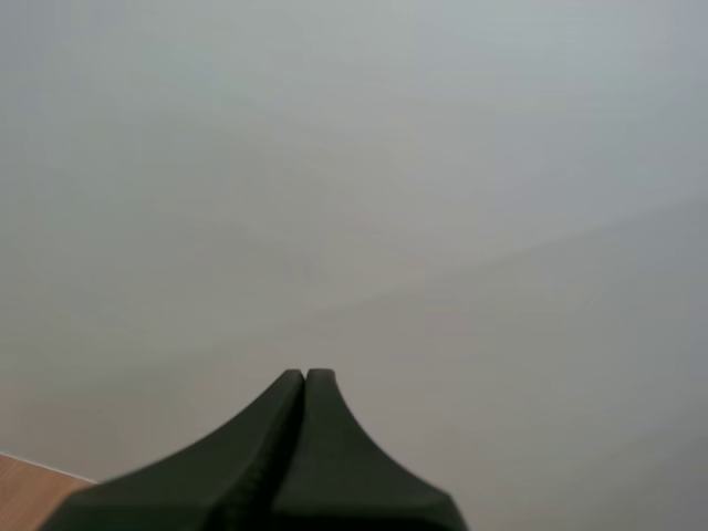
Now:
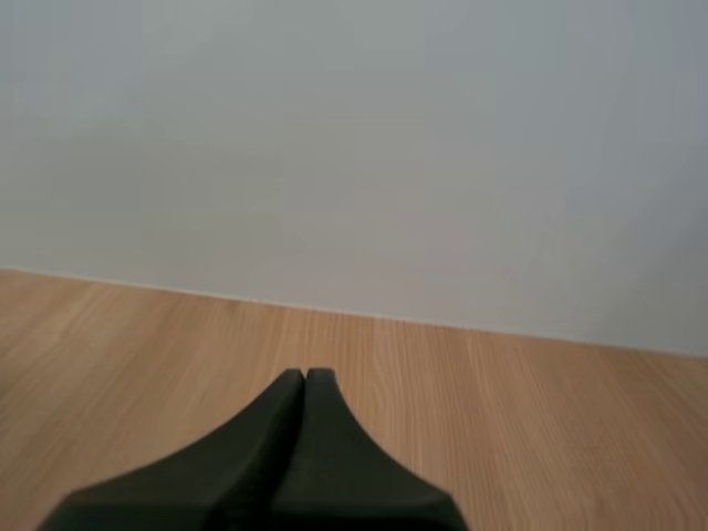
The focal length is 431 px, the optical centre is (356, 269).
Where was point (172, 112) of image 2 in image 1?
[174, 388]
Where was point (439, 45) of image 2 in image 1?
[382, 395]
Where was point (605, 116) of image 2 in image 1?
[501, 459]
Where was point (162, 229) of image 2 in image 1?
[146, 455]
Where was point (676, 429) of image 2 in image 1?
out of view
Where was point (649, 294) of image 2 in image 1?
out of view
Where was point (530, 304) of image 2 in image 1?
out of view
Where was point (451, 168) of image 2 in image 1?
hidden
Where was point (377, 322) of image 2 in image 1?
out of view
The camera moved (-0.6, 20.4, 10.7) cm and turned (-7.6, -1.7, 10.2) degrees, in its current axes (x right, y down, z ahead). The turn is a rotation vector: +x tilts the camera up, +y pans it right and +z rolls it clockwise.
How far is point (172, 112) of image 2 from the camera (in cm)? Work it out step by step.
Match in image 1: (174, 388)
Lens distortion: small
With the camera's turn undone = (174, 388) rotated by (7.6, 1.7, -10.2) degrees = (212, 355)
Shift in y = 355 - 112 = 243 px
Pixels from centre = 355 - 269 = 86 px
Depth = (focal length * move down - pixels from centre * move ahead) / shift = (431 * 20.4 - 86 * 10.7) / 243 = (8792.4 - 920.2) / 243 = 7872.2 / 243 = 32.4 cm
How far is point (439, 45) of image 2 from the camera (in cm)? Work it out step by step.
Match in image 1: (382, 395)
Lens distortion: small
With the camera's turn undone = (382, 395) rotated by (7.6, 1.7, -10.2) degrees = (410, 328)
Shift in y = 328 - 45 = 283 px
Pixels from centre = 328 - 269 = 59 px
Depth = (focal length * move down - pixels from centre * move ahead) / shift = (431 * 20.4 - 59 * 10.7) / 283 = (8792.4 - 631.3) / 283 = 8161.1 / 283 = 28.8 cm
